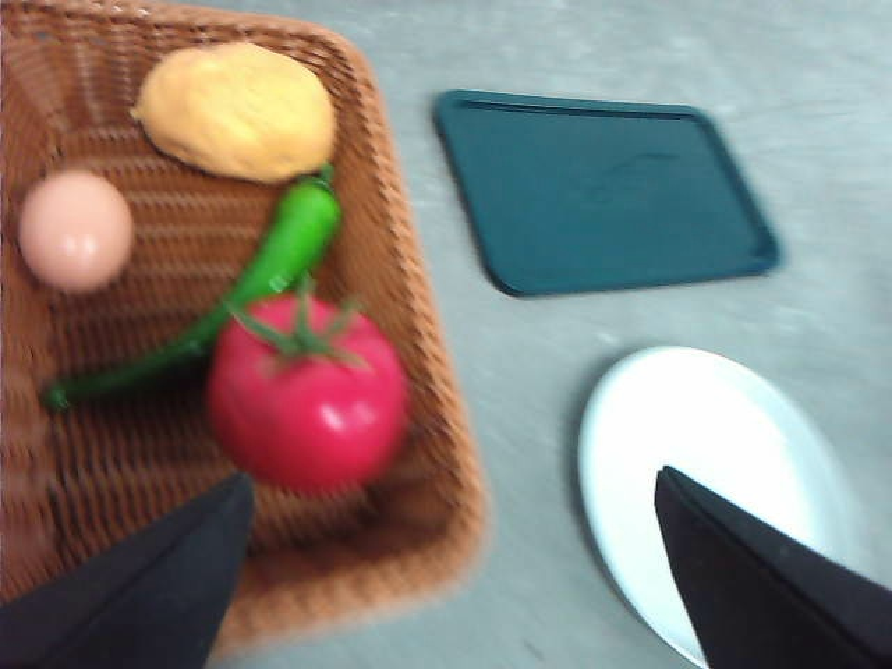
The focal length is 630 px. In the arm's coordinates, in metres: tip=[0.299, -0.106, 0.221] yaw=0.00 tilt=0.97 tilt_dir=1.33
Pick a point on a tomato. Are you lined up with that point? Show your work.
Tomato: pixel (310, 399)
Where the gripper would land if lowered vertically: (342, 605)
Gap right in the picture ≈ -0.023 m
Gap up in the picture ≈ 0.066 m
Picture right, in the arm's axes = (cos(yaw), sin(yaw)) = (cos(0.00), sin(0.00)) = (1.000, 0.000)
Picture up, in the arm's axes = (-sin(yaw), cos(yaw)) = (0.000, 1.000)
Move = gap right × picture right + gap up × picture up = -0.023 × (1.000, 0.000) + 0.066 × (0.000, 1.000) = (-0.023, 0.066) m
Target = tip + move = (0.299, -0.106) + (-0.023, 0.066) = (0.276, -0.040) m
Distance to move = √((-0.023)² + 0.066²) = 0.070 m
Lined up (within 0.02 m)? 0.070 ≥ 0.02, so no
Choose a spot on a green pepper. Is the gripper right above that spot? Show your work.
Green pepper: pixel (280, 258)
Where the gripper would land if lowered vertically: (342, 605)
Gap right in the picture ≈ -0.043 m
Gap up in the picture ≈ 0.157 m
Picture right, in the arm's axes = (cos(yaw), sin(yaw)) = (cos(0.00), sin(0.00)) = (1.000, 0.000)
Picture up, in the arm's axes = (-sin(yaw), cos(yaw)) = (0.000, 1.000)
Move = gap right × picture right + gap up × picture up = -0.043 × (1.000, 0.000) + 0.157 × (0.000, 1.000) = (-0.043, 0.157) m
Target = tip + move = (0.299, -0.106) + (-0.043, 0.157) = (0.256, 0.051) m
Distance to move = √((-0.043)² + 0.157²) = 0.163 m
Lined up (within 0.02 m)? 0.163 ≥ 0.02, so no
